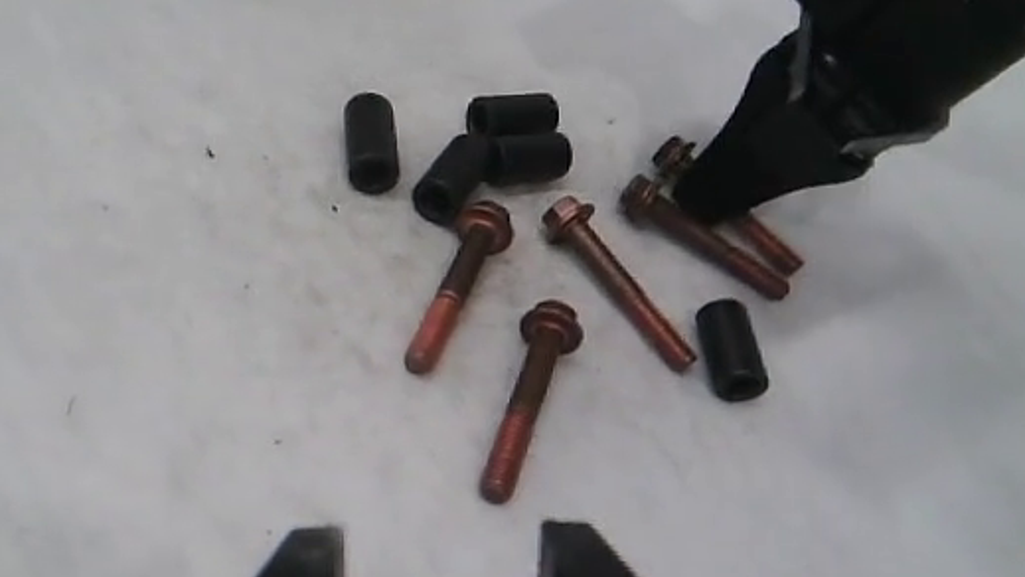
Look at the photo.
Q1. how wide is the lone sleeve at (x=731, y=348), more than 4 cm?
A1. No

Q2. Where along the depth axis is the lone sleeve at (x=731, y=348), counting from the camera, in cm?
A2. 30.7 cm

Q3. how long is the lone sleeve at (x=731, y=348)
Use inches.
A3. 1.3 in

